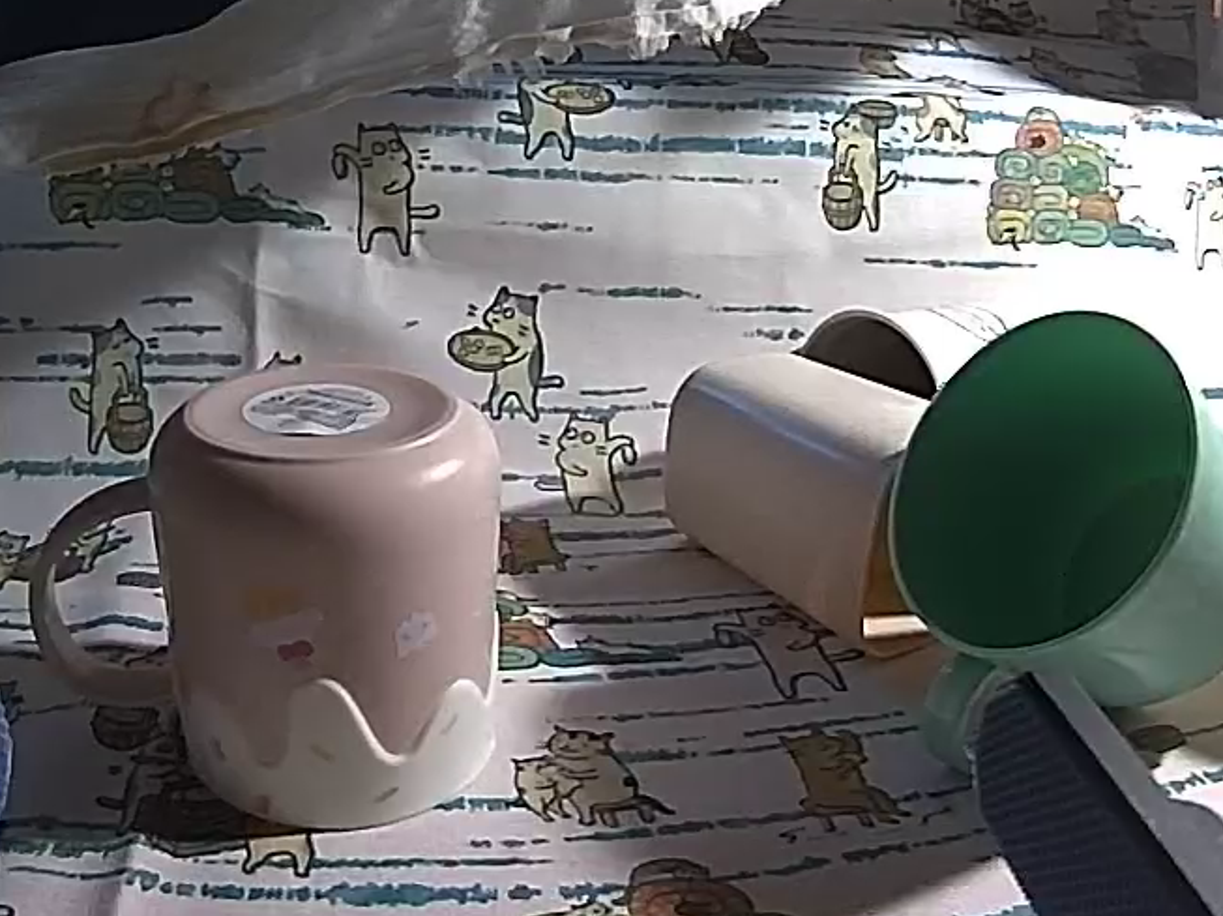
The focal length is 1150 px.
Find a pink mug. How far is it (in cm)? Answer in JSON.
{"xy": [326, 504], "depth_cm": 23.3}
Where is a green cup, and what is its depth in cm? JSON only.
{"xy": [1075, 512], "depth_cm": 28.7}
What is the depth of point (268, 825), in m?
0.252
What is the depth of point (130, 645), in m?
0.329
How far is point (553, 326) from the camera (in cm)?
46.1
